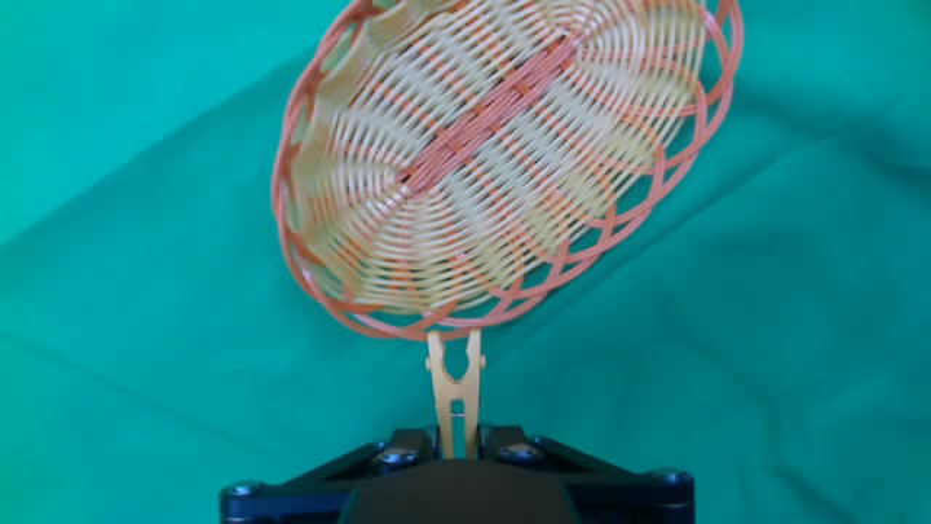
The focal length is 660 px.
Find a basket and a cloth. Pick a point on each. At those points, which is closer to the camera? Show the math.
Basket: at (495, 146), depth ≈ 29.7 cm
Cloth: at (146, 219), depth ≈ 26.6 cm
Depths: 26.6 < 29.7
Closer: cloth
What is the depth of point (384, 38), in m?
0.256
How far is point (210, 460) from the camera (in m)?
0.305
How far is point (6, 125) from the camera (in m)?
0.241
